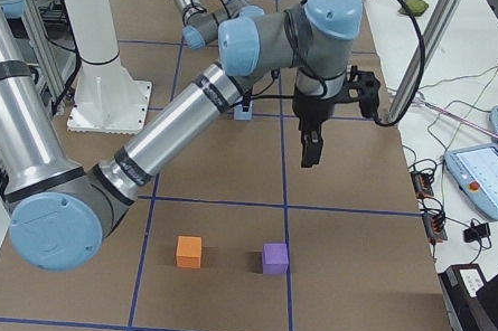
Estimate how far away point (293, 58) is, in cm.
57.7
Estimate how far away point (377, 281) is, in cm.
109.4
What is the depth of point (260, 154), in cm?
135.0
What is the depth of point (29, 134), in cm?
57.1
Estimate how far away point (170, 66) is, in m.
1.62
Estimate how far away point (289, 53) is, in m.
0.57
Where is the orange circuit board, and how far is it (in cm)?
(434, 223), 127.6 cm
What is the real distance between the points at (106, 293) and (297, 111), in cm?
67.1
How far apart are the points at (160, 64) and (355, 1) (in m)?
1.20
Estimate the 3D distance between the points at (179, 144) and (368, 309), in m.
0.67
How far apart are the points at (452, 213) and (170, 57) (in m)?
1.17
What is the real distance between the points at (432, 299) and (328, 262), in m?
0.27
